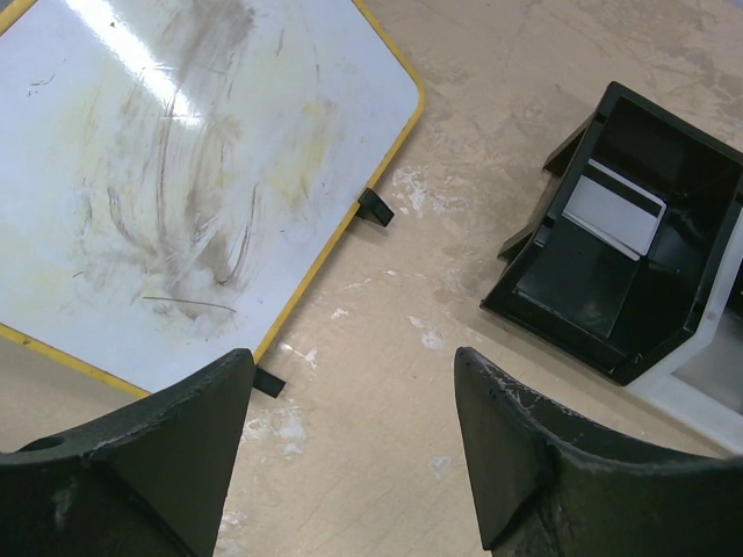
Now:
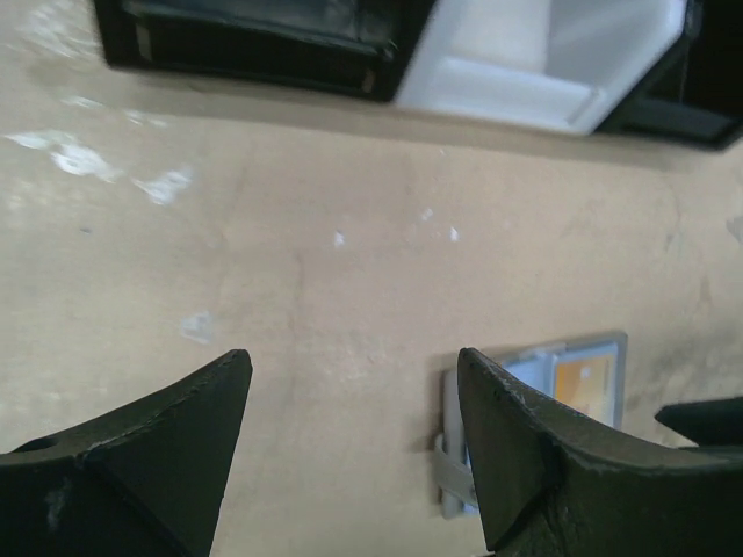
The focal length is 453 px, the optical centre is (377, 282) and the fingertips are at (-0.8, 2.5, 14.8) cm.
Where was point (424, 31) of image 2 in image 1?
[665, 357]
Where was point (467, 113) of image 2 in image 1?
[672, 413]
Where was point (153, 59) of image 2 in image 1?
[501, 310]
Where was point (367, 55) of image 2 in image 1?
[621, 355]
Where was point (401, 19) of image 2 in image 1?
[653, 344]
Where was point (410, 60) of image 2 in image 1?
[648, 369]
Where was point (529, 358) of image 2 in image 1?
out of view
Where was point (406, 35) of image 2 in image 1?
[652, 354]
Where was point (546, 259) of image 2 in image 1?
out of view
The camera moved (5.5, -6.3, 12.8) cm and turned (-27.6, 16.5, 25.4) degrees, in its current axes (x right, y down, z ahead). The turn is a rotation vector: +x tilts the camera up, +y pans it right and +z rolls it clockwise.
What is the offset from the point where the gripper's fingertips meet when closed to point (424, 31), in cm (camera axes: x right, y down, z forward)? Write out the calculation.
Match in image 1: (665, 357)
Lens distortion: too large to triangulate
Estimated depth ≈ 18.2 cm
Right of the camera = (x - centre x) * depth / focal length = (424 - 377) * 18.2 / 453 = 1.9 cm
Down from the camera = (y - centre y) * depth / focal length = (31 - 282) * 18.2 / 453 = -10.1 cm
Offset = (right, down, depth) - fingertips = (1.9, -10.1, 18.2) - (-0.8, 2.5, 14.8) = (2.7, -12.6, 3.4) cm
Between the fingers? no
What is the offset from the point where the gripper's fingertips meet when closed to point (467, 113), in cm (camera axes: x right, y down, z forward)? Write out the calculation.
Match in image 1: (672, 413)
Lens distortion: too large to triangulate
Estimated depth ≈ 22.7 cm
Right of the camera = (x - centre x) * depth / focal length = (467 - 377) * 22.7 / 453 = 4.5 cm
Down from the camera = (y - centre y) * depth / focal length = (113 - 282) * 22.7 / 453 = -8.5 cm
Offset = (right, down, depth) - fingertips = (4.5, -8.5, 22.7) - (-0.8, 2.5, 14.8) = (5.3, -11.0, 7.9) cm
Between the fingers? no
